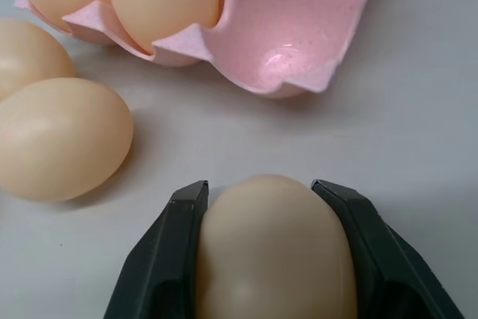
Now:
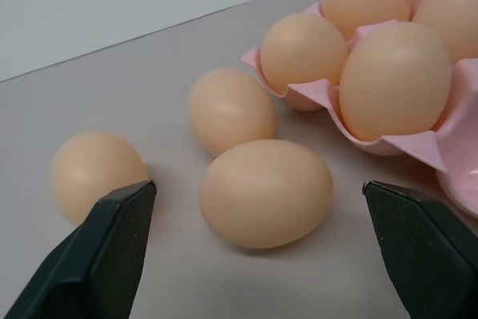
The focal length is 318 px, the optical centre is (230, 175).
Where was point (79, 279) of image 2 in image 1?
on the gripper
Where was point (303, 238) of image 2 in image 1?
[123, 174]
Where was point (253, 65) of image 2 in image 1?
[27, 7]
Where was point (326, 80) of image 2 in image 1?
[97, 1]
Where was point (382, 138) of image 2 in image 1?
[153, 44]
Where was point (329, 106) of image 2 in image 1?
[103, 28]
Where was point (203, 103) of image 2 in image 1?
out of view
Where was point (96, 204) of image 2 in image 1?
on the gripper
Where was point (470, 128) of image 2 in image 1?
[244, 11]
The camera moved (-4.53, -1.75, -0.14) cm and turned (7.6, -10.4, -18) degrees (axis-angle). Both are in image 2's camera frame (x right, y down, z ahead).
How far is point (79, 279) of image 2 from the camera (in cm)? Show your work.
Match in image 1: it moves with the camera, so can't triangulate
Estimated depth: about 5.7 cm
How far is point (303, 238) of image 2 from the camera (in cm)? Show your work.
Match in image 1: (123, 174)
Lens distortion: small
Corrected for the turn = (123, 174) rotated by (-7.6, 10.4, 18) degrees = (182, 192)
Parallax in x = 182 - 303 = -121 px
Pixels from centre = 182 - 230 = -48 px
Depth = (focal length * move right - pixels from centre * move ahead) / parallax = (318 * (-4.53) - (-48) * (-0.14)) / (-121) = (-1440.54 - 6.72) / (-121) = -1447.26 / (-121) = 12.0 cm
